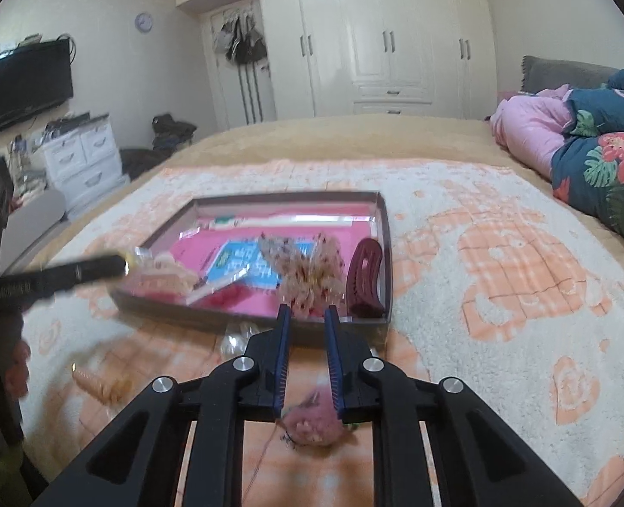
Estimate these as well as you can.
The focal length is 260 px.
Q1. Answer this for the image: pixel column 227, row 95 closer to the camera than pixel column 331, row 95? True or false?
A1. False.

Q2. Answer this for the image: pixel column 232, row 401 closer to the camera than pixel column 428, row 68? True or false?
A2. True.

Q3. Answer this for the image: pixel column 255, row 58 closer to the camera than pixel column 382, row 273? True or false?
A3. False.

